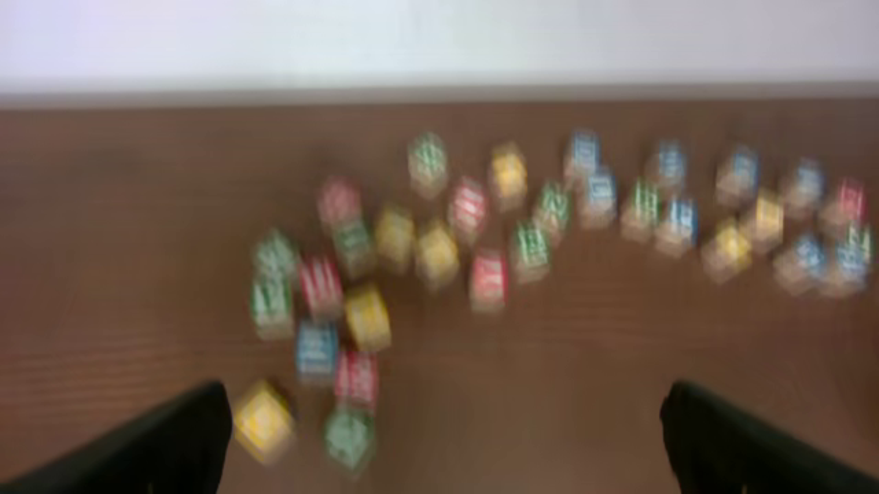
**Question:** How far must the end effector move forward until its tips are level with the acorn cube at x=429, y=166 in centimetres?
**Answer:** 37.6 cm.

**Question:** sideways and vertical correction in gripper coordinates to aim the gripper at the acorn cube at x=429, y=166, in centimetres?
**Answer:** Left: 1.4 cm, down: 5.5 cm.

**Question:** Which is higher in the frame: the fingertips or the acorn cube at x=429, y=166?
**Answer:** The acorn cube at x=429, y=166.

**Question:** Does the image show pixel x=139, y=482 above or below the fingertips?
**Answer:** Below.

